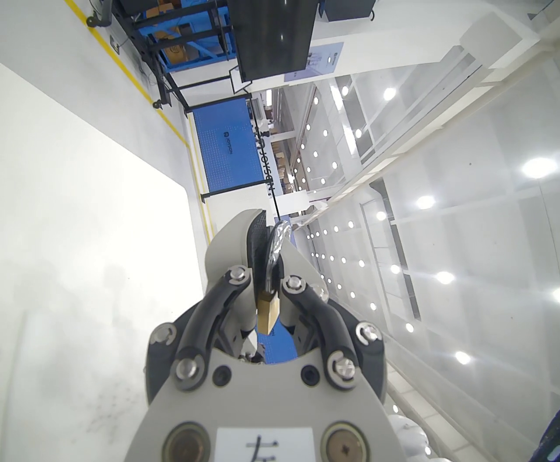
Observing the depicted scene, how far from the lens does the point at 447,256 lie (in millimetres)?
4686

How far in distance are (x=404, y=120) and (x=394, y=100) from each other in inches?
28.88

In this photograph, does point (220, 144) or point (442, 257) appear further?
point (442, 257)

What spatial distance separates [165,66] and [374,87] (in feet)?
16.910

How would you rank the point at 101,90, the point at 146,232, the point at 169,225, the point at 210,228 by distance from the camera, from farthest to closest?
the point at 210,228 > the point at 101,90 > the point at 169,225 > the point at 146,232

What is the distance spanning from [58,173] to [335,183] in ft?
26.529

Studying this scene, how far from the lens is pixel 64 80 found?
1.095 meters

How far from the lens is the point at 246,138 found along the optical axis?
3493 millimetres

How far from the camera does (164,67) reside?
2541 mm

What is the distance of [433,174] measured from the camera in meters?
4.656

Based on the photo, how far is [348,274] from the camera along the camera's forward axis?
8469 mm

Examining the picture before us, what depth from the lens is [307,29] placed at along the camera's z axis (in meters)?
2.080

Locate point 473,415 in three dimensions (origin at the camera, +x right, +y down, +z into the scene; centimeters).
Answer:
(486.2, 446.6, 438.9)

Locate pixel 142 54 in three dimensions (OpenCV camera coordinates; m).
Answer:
(-1.315, -1.785, 1.973)

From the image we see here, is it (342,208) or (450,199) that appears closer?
(450,199)

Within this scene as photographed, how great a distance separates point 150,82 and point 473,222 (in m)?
6.014

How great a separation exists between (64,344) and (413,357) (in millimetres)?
8247

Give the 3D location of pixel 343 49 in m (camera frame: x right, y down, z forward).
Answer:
(1.045, -2.681, 2.943)

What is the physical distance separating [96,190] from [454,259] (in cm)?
616.8

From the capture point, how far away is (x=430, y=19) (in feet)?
8.673

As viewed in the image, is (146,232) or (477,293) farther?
(477,293)

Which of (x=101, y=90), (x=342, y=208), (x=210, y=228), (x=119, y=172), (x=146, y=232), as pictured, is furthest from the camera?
(x=342, y=208)

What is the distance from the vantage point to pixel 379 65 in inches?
130.52
